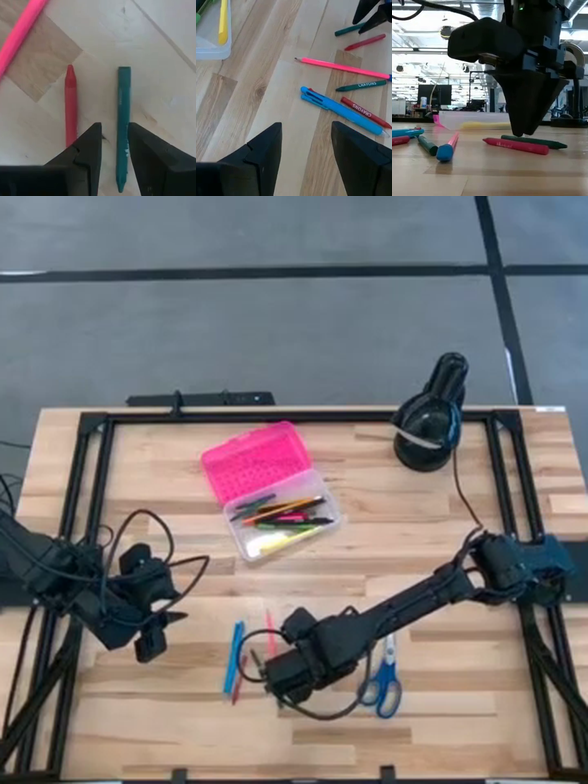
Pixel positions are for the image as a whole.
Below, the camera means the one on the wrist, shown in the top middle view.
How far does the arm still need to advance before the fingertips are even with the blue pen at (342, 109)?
That'd be 14.2 cm.
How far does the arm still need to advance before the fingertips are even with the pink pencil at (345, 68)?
That'd be 19.1 cm.
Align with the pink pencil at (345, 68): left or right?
For the pink pencil at (345, 68), it's right.
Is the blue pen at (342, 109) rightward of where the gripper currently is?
yes
